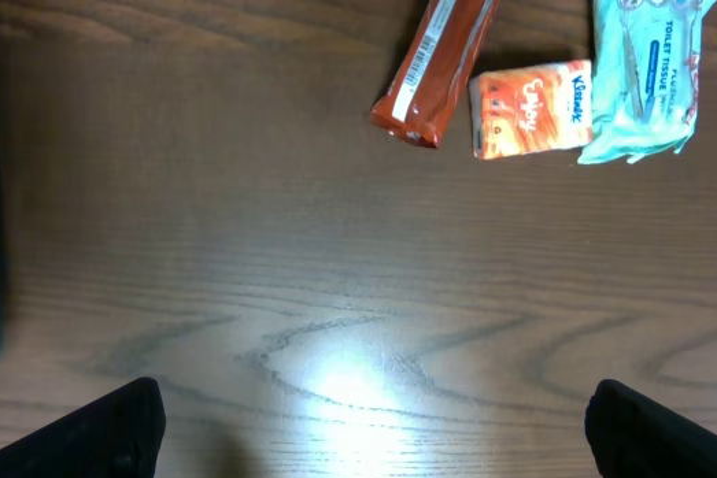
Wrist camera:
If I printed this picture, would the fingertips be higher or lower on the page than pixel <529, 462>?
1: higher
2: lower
1
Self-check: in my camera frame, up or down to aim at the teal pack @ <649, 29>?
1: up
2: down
1
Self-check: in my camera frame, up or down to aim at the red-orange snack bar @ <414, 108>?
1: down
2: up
2
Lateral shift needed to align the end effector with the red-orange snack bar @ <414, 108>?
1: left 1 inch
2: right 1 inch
2
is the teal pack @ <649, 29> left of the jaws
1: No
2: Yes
1
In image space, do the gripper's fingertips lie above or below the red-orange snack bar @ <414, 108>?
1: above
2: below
2
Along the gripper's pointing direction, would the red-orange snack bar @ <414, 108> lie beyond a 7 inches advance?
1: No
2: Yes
2
